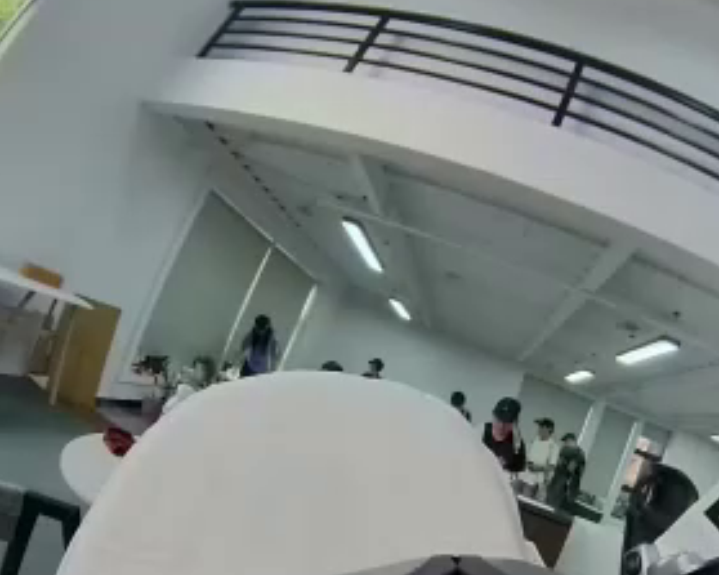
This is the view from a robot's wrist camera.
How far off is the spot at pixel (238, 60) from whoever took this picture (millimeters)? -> about 3036 millimeters
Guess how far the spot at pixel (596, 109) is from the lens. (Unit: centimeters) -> about 237.9 centimeters
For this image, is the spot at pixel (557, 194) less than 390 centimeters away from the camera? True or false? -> true
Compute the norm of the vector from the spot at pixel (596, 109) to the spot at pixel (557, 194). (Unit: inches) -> about 33.7 inches
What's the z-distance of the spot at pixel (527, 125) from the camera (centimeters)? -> about 230.8 centimeters
